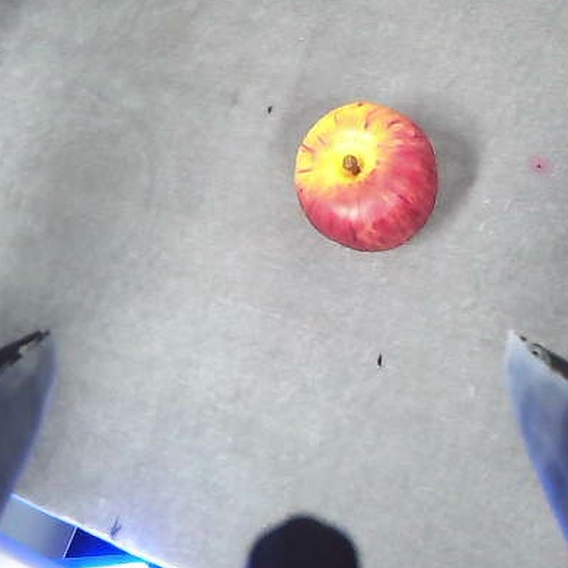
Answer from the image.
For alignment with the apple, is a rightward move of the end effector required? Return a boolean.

true

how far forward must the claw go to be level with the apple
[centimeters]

17.8 cm

